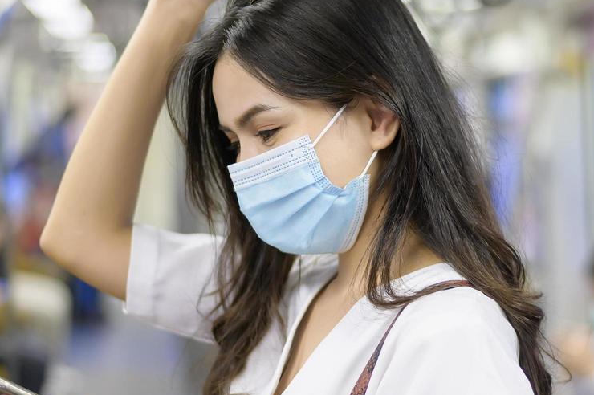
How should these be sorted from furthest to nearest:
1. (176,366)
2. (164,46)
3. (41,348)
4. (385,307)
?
(41,348) > (176,366) > (164,46) > (385,307)

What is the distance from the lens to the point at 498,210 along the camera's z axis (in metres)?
1.47

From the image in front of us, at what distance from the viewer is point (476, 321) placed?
1060 mm

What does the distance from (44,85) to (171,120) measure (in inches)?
389

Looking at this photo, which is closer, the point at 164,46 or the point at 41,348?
the point at 164,46

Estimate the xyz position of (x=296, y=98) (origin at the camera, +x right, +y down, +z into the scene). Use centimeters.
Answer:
(0, -12, 119)

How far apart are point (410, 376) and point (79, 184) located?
630 millimetres

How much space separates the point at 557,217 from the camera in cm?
597

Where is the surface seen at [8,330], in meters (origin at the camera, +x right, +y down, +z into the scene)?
(-1.57, 0.73, 5.54)

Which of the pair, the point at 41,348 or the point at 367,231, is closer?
the point at 367,231

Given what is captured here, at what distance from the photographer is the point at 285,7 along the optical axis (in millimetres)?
1213

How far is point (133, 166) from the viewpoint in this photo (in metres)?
1.47

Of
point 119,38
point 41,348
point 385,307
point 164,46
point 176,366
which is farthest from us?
point 119,38

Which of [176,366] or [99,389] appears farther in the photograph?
[99,389]

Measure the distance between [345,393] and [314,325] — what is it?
0.19 m

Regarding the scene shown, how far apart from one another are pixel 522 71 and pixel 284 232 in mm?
5164

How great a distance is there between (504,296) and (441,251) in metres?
0.10

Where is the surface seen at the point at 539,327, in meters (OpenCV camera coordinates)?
(0.30, 0.16, 1.20)

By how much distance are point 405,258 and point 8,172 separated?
7.97 m

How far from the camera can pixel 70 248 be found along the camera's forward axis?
1472 millimetres

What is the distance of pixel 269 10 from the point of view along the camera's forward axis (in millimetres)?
1222

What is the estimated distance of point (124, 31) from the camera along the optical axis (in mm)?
7920

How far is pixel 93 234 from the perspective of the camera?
1470 millimetres
